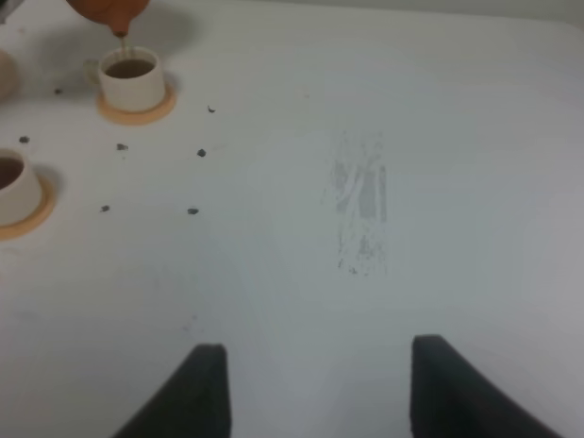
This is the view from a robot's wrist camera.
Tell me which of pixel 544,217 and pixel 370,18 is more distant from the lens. Pixel 370,18.
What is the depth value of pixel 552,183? 48.1 cm.
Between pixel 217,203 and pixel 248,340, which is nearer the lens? Pixel 248,340.
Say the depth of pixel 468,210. 45.7 cm.
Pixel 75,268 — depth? 41.3 cm.
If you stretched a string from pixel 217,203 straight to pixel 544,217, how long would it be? 26.1 cm.
